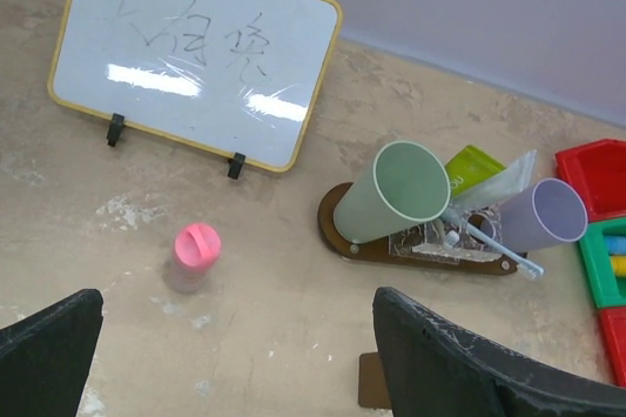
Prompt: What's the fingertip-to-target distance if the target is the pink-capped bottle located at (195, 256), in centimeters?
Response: about 25.5 cm

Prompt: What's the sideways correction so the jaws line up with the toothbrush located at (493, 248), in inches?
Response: 10.6 in to the right

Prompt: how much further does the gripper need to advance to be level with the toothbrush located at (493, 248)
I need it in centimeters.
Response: about 23.6 cm

